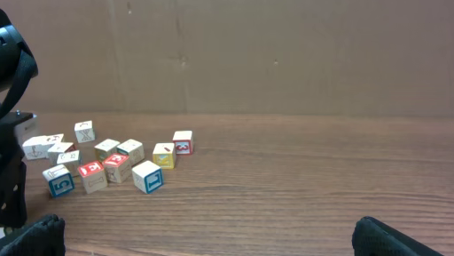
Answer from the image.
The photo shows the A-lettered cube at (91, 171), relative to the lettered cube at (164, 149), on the left.
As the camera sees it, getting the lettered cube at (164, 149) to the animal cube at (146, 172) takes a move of 1 centimetre left, 3 centimetres down and 5 centimetres back.
